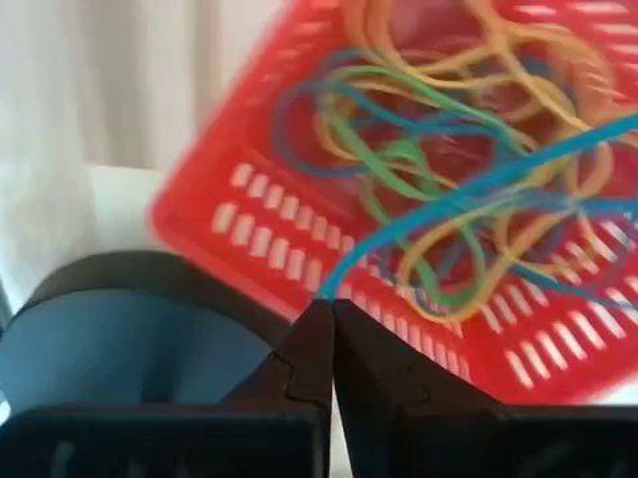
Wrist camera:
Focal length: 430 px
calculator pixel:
No calculator in this image
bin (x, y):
column 263, row 187
